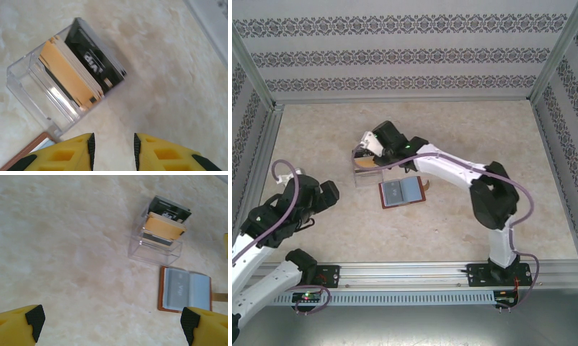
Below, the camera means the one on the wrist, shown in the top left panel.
How far to the left or right of where the gripper is pointing is the card holder near (33, 148) (cm)?

left: 10.7 cm

The card holder near (33, 148) — how far ahead of the fingertips along the approach axis (cm)?

6.3 cm

Please tell me how far I should go up or down in the gripper frame to center on the card holder near (33, 148). (in cm)

down: 8.2 cm

